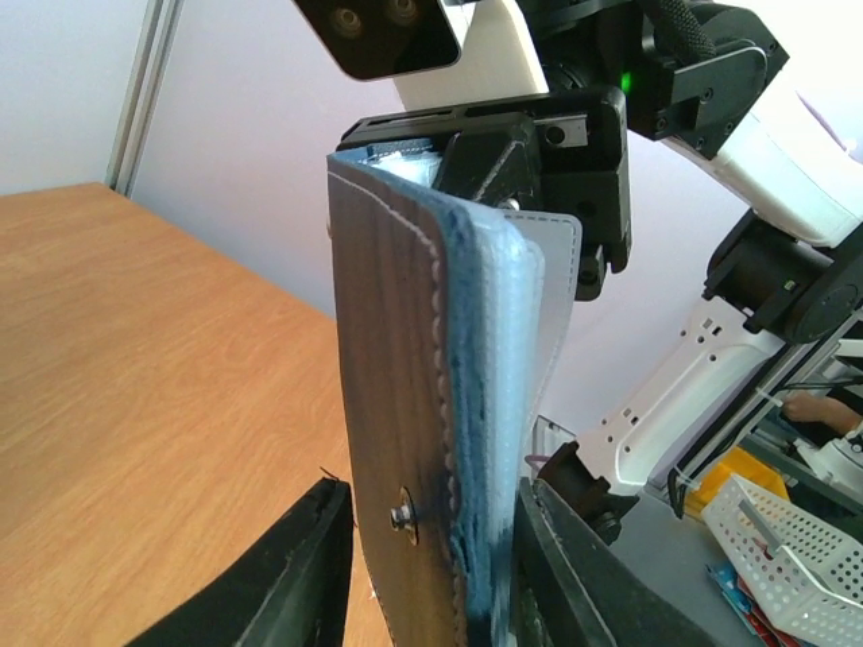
how much to nudge the hand left or right for the card holder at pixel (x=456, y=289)
Roughly is fine.
3 millimetres to the right

Guess how far the card holder is from the lens. Roughly is fine.
around 65 millimetres

